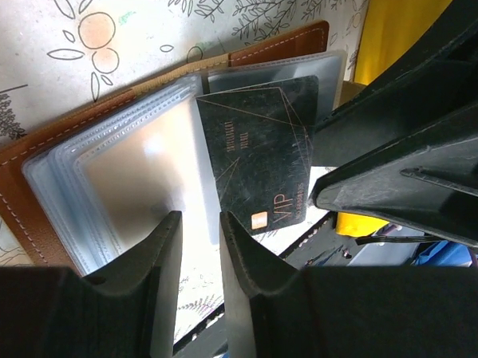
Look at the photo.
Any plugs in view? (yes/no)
no
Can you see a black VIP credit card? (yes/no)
yes
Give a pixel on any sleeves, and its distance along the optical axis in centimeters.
(x=200, y=219), 16.8 centimeters
